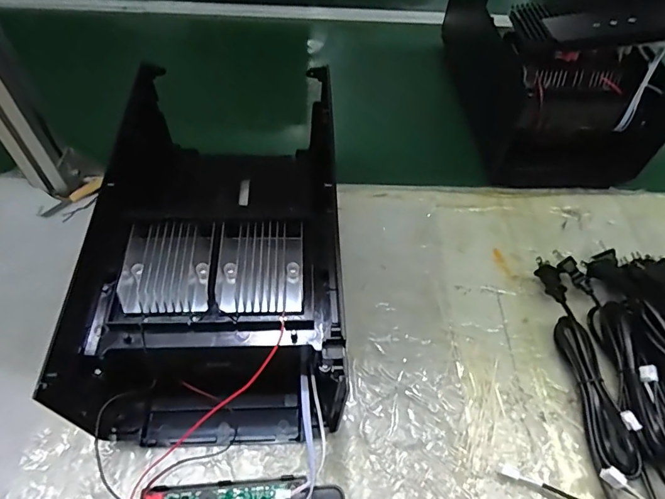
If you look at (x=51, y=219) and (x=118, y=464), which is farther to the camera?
(x=51, y=219)

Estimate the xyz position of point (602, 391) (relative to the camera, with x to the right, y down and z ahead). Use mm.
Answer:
(246, 129, 414)

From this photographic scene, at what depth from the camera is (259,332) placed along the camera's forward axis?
349 millimetres

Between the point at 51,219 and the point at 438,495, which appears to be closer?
the point at 438,495

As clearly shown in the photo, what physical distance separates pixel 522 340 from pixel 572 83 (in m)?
0.34

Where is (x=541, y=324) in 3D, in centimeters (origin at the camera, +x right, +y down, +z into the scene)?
(21.5, 7.7, 46.8)

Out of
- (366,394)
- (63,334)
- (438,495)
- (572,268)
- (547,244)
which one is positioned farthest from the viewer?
(547,244)

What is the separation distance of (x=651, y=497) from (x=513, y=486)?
0.363 ft

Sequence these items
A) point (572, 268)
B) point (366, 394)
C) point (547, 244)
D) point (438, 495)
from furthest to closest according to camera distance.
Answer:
point (547, 244) > point (572, 268) > point (366, 394) > point (438, 495)

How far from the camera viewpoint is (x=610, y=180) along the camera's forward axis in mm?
604

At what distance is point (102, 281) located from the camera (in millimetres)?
364

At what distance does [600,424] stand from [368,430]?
205mm

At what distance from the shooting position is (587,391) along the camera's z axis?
41.7 cm

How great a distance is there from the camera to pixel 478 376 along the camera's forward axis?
1.419 ft

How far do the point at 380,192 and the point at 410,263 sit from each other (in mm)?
108

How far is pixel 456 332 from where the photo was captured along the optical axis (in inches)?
18.07

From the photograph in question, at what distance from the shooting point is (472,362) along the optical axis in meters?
0.44

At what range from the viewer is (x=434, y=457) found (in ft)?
1.29

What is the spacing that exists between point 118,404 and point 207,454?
85 mm

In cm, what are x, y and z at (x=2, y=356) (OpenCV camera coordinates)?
(-30.8, 9.9, 42.5)

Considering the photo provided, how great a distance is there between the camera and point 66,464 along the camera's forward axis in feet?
1.24

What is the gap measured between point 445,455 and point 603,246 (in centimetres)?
30.3

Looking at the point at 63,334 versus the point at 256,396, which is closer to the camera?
the point at 63,334
